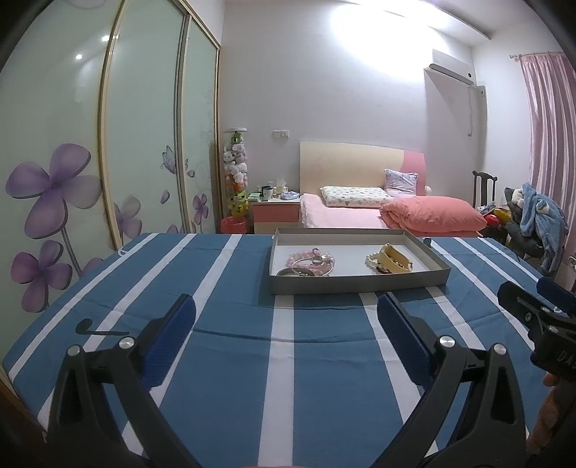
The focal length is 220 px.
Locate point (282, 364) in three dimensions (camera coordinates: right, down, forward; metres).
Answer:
(-0.006, 0.141, 0.210)

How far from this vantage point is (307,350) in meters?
0.230

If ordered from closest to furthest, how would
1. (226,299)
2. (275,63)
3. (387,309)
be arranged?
(387,309)
(226,299)
(275,63)

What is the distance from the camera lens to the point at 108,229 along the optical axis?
72.7 centimetres

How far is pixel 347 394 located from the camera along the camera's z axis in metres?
0.171

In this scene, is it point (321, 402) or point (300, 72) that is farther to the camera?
point (300, 72)

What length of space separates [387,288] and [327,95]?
7.547 feet

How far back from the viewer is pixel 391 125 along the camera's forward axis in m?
2.072

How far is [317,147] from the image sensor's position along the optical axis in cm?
215.0

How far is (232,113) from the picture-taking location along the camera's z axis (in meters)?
2.063

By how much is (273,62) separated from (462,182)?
9.159ft

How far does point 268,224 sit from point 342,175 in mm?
930

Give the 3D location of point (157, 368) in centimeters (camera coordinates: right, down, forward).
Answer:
(-5.0, 5.1, 6.2)

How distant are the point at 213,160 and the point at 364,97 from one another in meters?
1.779

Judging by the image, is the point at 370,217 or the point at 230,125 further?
the point at 230,125

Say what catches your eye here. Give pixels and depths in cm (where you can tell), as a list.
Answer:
- thin metal bangle (292, 271)
- cream-coloured band (394, 261)
- table (223, 360): 21.2 cm

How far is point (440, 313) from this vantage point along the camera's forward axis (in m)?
0.264

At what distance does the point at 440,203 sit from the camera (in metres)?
1.235
